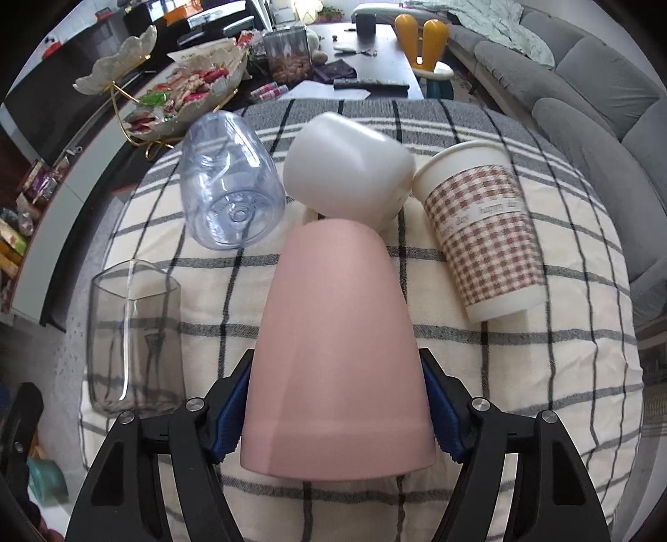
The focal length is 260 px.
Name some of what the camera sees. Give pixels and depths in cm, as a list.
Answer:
- pink cup [338,355]: 7.8 cm
- white cup [346,175]: 12.6 cm
- checked cloth [521,375]: 12.7 cm

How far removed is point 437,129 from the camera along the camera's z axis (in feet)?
0.681

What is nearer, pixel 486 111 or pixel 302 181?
pixel 302 181

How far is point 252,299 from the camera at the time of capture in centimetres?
15.9

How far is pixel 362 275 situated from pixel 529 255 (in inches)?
3.41

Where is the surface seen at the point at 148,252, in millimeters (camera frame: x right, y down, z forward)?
(-168, -31, 182)

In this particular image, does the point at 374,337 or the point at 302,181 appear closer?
the point at 374,337

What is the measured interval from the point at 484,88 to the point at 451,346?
156.2cm

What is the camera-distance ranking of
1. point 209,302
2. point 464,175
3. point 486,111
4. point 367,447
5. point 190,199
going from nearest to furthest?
point 367,447 → point 464,175 → point 190,199 → point 209,302 → point 486,111

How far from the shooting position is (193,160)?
143mm

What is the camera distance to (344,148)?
0.403 feet

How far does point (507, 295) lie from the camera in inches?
4.05

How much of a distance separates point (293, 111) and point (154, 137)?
29.1cm

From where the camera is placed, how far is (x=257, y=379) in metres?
0.084

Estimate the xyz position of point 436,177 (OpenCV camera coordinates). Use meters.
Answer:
(0.053, -0.059, 0.123)

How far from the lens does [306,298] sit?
9.3 centimetres

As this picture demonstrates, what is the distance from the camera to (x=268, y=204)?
147 millimetres

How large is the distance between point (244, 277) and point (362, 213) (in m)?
0.088
